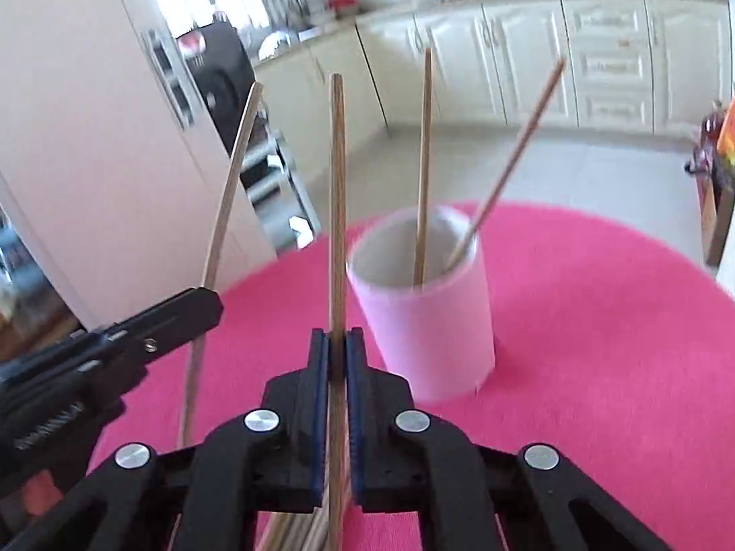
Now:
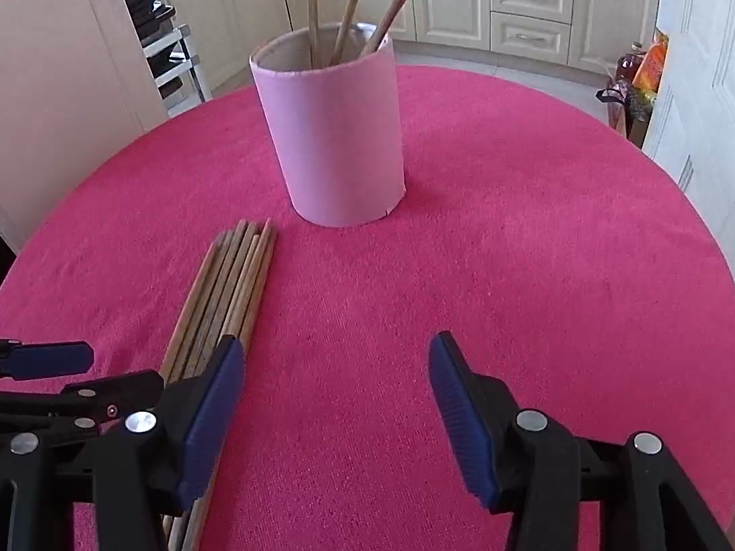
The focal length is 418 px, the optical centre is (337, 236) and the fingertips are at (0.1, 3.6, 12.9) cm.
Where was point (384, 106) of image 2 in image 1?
[469, 306]
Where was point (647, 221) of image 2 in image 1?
[717, 379]
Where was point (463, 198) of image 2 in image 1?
[546, 367]
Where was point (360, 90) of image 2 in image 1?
[454, 306]
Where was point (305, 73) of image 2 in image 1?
[405, 298]
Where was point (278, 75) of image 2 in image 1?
[380, 297]
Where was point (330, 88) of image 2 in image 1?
[428, 308]
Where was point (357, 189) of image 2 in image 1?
[451, 377]
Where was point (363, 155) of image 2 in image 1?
[452, 349]
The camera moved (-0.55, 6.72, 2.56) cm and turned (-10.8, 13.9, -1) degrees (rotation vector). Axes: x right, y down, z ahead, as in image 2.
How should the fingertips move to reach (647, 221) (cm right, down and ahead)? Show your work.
Match in image 1: (717, 379)
Lens distortion: too large to triangulate
Depth by eye ≈ 22.4 cm
Right of the camera ≈ 20.9 cm
Down from the camera ≈ -1.0 cm
Offset = (right, down, depth) - fingertips = (20.9, -1.0, 22.4) - (0.1, 3.6, 12.9) = (20.8, -4.6, 9.5) cm
Between the fingers? no
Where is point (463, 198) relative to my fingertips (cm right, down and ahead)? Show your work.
Match in image 1: (546, 367)
Lens distortion: too large to triangulate
Depth by eye ≈ 26.5 cm
Right of the camera ≈ 8.3 cm
Down from the camera ≈ -2.5 cm
Offset = (right, down, depth) - fingertips = (8.3, -2.5, 26.5) - (0.1, 3.6, 12.9) = (8.2, -6.1, 13.6) cm
Between the fingers? no
